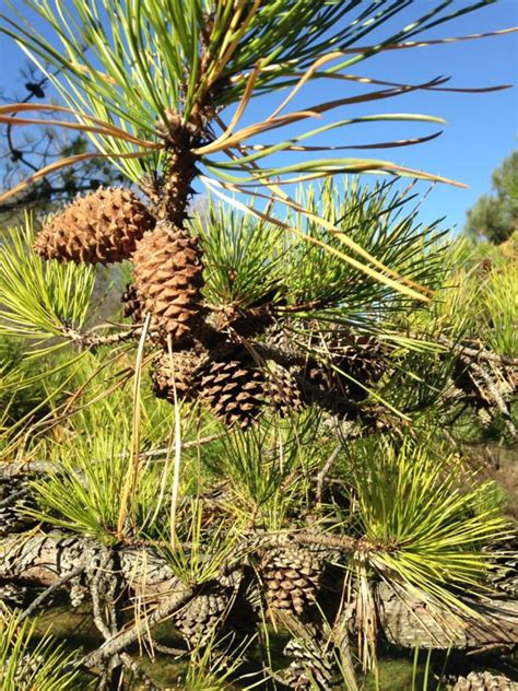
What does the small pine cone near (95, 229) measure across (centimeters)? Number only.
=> 4.1
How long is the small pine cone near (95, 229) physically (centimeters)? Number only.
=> 6.9
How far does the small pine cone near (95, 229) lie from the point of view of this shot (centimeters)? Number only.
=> 46.9
